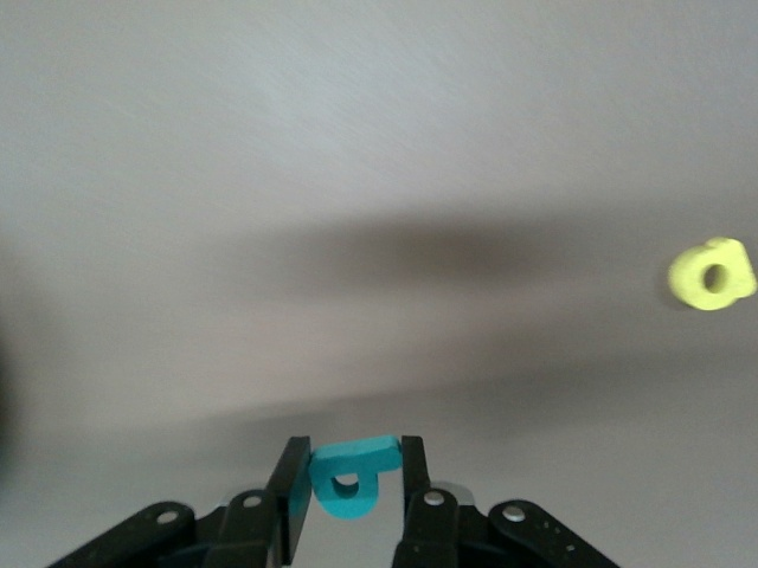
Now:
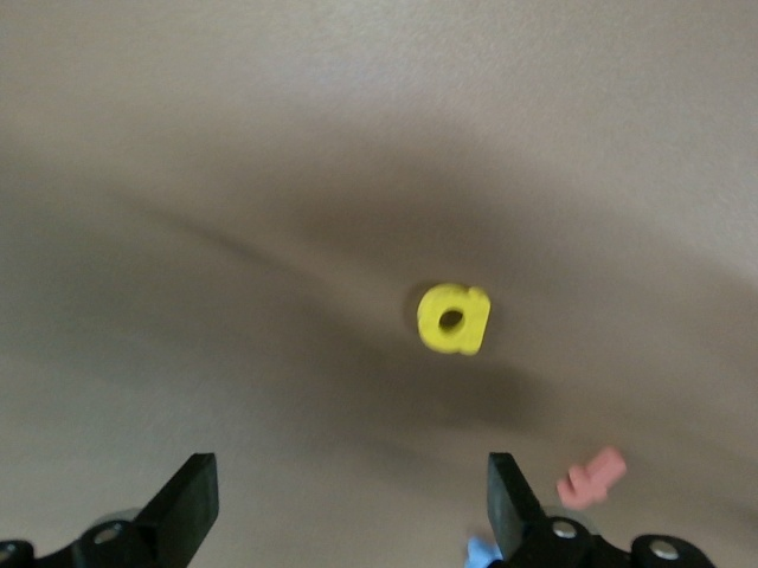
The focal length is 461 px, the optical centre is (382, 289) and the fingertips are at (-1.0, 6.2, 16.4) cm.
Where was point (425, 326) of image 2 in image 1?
[692, 294]
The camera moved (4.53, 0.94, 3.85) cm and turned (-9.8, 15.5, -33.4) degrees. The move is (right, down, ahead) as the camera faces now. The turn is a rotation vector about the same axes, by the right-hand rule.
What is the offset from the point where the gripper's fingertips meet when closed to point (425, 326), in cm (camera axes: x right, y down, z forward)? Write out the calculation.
Same point in image 1: (692, 294)
Lens distortion: small
Corrected for the turn = (692, 294) rotated by (9.8, -15.5, 33.4) degrees = (514, 338)
Disparity in x = 514 - 425 = 89 px
Pixels from centre = 514 - 382 = 132 px
Depth = (focal length * move right - pixels from centre * move ahead) / disparity = (461 * 4.53 - 132 * 3.85) / 89 = (2088.33 - 508.2) / 89 = 1580.13 / 89 = 17.8 cm
Right of the camera = (x - centre x) * depth / focal length = (425 - 382) * 17.8 / 461 = 1.7 cm
Down from the camera = (y - centre y) * depth / focal length = (326 - 289) * 17.8 / 461 = 1.4 cm
From the fingertips = (right, down, depth) - fingertips = (1.7, 1.4, 17.8) - (-1.0, 6.2, 16.4) = (2.7, -4.8, 1.4) cm
Between the fingers? no
